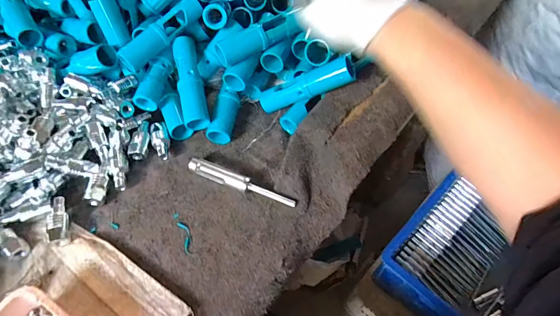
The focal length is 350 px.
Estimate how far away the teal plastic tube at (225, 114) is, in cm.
43.8
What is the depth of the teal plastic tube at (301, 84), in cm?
42.2
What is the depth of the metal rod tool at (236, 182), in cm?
39.9
